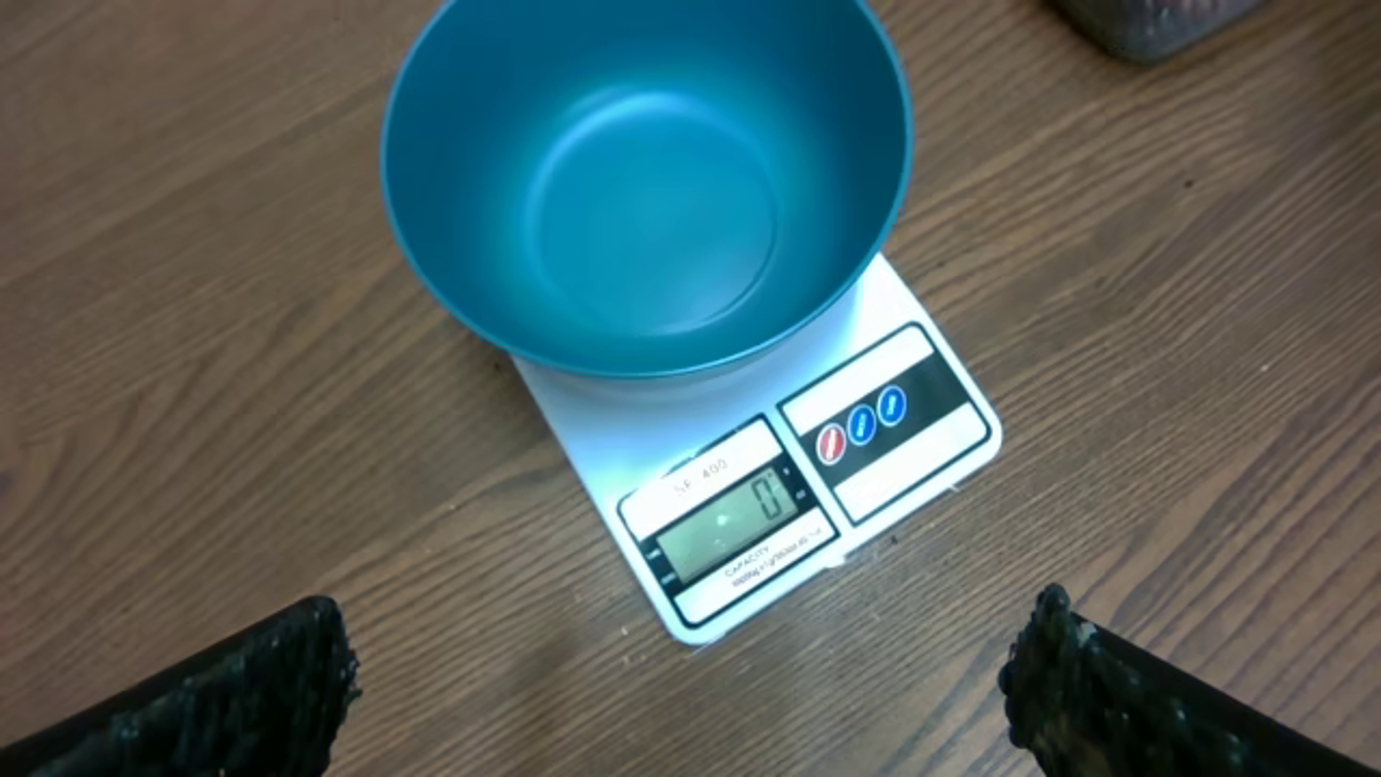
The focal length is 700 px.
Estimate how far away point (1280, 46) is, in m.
0.336
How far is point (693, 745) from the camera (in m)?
0.261
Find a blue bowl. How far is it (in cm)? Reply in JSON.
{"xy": [650, 150], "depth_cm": 28.8}
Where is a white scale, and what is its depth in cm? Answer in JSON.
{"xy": [760, 462], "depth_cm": 27.1}
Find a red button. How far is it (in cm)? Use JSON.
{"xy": [831, 441], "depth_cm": 27.3}
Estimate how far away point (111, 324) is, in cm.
32.1
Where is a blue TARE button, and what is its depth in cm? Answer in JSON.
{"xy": [894, 398], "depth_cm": 27.6}
